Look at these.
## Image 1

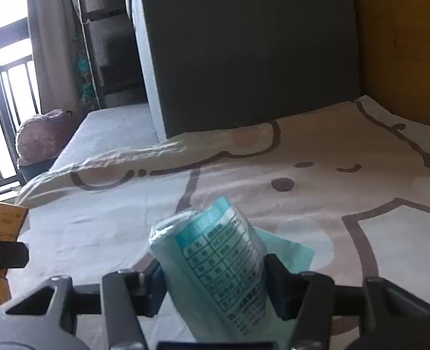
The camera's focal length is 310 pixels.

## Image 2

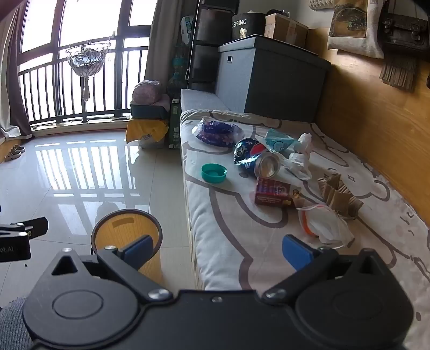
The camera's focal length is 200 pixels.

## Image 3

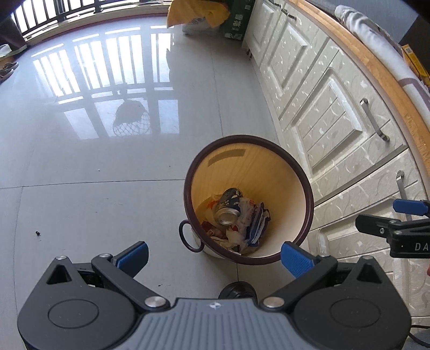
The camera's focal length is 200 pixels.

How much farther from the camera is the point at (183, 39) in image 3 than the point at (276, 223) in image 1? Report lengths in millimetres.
689 millimetres
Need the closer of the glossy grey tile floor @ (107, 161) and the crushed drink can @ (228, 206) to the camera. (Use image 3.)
the crushed drink can
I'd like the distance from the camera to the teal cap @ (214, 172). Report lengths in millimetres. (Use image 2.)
389 millimetres
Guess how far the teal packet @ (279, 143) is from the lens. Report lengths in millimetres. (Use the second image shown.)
507 millimetres
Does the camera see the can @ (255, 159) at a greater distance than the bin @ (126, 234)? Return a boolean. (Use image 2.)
false
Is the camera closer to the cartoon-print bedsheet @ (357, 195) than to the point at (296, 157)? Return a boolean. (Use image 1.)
true
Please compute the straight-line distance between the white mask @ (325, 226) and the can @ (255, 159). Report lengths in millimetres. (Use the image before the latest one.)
187 millimetres
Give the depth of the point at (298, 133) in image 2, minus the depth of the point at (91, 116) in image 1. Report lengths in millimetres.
-259 millimetres
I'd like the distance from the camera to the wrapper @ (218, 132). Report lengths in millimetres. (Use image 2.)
509 millimetres
